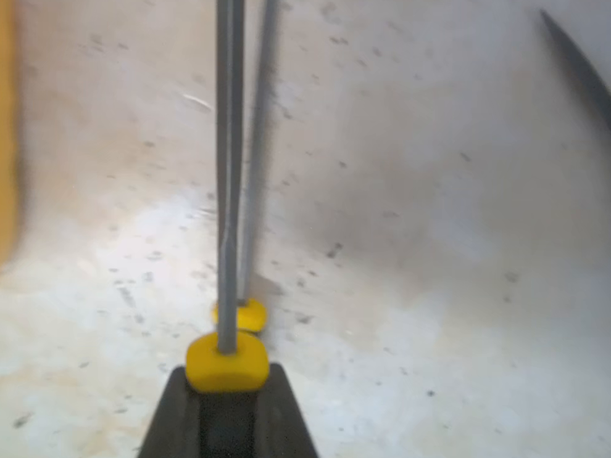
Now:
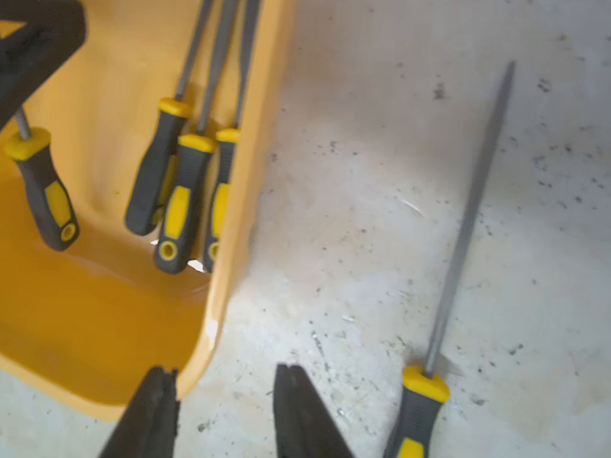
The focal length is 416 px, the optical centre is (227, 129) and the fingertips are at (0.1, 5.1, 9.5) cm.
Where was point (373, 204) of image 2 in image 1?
[155, 108]
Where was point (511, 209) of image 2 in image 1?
[307, 80]
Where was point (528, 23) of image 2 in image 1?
out of view
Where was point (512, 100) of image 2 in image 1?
out of view
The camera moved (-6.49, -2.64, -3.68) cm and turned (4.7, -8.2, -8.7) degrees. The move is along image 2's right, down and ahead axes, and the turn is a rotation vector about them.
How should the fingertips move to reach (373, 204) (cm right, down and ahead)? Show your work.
In image 1: (155, 108)
Lens distortion: small
With the camera's turn undone = (155, 108) rotated by (-4.7, 8.2, 8.7) degrees = (216, 136)
Shift in x = 216 - 373 = -157 px
Pixels from centre = 216 - 227 = -11 px
Depth = (focal length * move right - pixels from centre * move ahead) / shift = (416 * (-6.49) - (-11) * (-3.68)) / (-157) = (-2699.84 - 40.48) / (-157) = -2740.32 / (-157) = 17.5 cm
Right of the camera: about 6.1 cm
Down from the camera: about 2.9 cm
Offset = (right, down, depth) - fingertips = (6.1, 2.9, 17.5) - (0.1, 5.1, 9.5) = (6.0, -2.2, 8.0) cm
If I closed now, would that point be between the fingertips? no
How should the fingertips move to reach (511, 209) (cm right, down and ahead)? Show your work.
In image 1: (307, 80)
Lens distortion: small
With the camera's turn undone = (307, 80) rotated by (-4.7, 8.2, 8.7) degrees = (374, 131)
Shift in x = 374 - 511 = -137 px
Pixels from centre = 374 - 227 = 147 px
Depth = (focal length * move right - pixels from centre * move ahead) / shift = (416 * (-6.49) - 147 * (-3.68)) / (-137) = (-2699.84 - (-540.96)) / (-137) = -2158.88 / (-137) = 15.8 cm
Right of the camera: about 10.8 cm
Down from the camera: about 2.8 cm
Offset = (right, down, depth) - fingertips = (10.8, 2.8, 15.8) - (0.1, 5.1, 9.5) = (10.7, -2.3, 6.3) cm
If I closed now, would that point be between the fingertips? no
